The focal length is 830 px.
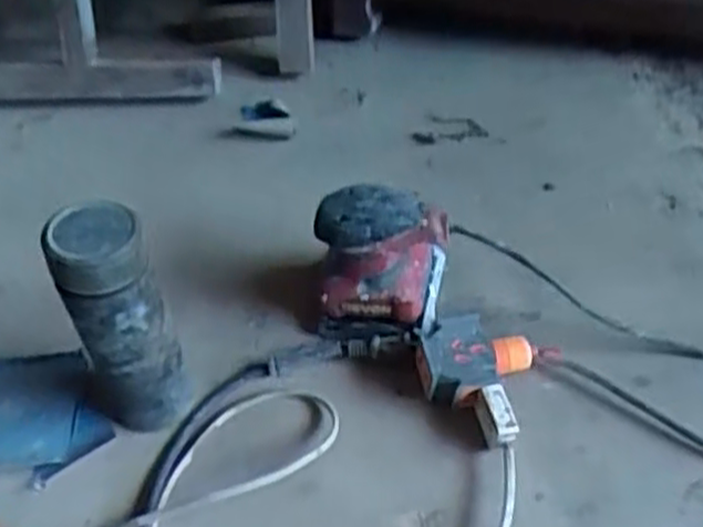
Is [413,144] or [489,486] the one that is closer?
[489,486]

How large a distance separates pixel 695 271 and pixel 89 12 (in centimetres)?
78.5

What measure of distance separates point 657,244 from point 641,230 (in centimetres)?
1.9

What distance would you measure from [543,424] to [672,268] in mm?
213

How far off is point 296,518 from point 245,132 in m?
0.506

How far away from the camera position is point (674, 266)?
77.0cm

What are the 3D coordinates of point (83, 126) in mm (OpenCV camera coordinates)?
(-332, -170, 1048)

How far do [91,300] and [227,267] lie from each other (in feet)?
0.984

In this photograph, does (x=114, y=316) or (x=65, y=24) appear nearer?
(x=114, y=316)

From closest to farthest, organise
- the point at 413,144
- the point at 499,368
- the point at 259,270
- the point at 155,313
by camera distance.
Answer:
the point at 155,313
the point at 499,368
the point at 259,270
the point at 413,144

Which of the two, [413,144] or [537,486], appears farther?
[413,144]

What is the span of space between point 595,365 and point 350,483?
0.763 feet

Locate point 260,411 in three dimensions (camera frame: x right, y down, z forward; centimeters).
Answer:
(-7.9, 12.8, 72.8)

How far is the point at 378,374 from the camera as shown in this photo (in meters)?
0.738

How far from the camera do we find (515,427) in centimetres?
66.8

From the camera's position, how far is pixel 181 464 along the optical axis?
0.694 metres

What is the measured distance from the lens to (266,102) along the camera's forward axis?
1.056 m

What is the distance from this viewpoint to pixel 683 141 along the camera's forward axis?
0.894 meters

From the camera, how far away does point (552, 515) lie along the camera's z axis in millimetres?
638

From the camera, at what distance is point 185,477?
0.683 m

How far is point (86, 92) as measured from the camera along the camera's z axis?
3.557ft

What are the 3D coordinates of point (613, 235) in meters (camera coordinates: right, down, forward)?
(0.253, -0.027, 0.795)

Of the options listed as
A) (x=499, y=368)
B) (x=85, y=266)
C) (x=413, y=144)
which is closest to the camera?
(x=85, y=266)
